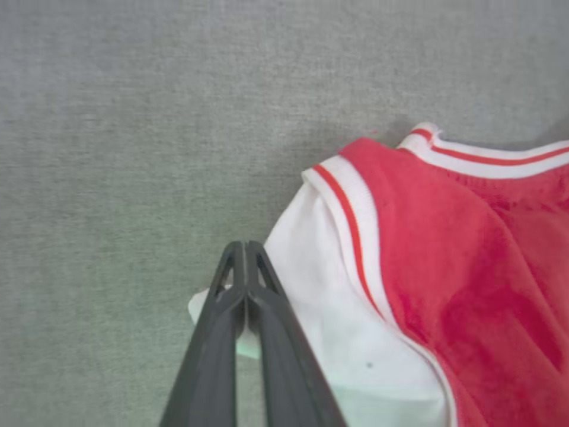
more distant: point (283, 52) or point (8, 230) ... point (283, 52)
point (246, 113) camera depth ... 14 cm
point (160, 172)/point (350, 121) closer to camera ... point (160, 172)
distance camera to point (499, 168) ... 18 cm
point (366, 51) camera distance ... 16 cm
